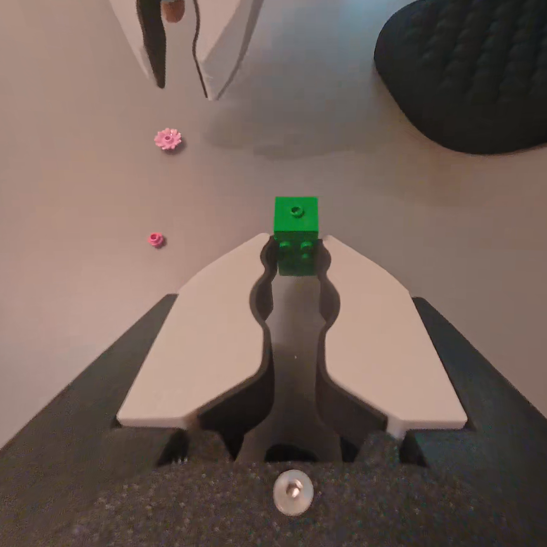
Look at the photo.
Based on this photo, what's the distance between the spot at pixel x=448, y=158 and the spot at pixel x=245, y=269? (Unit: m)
Roughly 0.151 meters in a straight line.
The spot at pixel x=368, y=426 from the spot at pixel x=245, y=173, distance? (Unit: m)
Estimated: 0.156 meters.
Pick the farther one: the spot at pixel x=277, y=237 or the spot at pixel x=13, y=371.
It's the spot at pixel x=13, y=371.
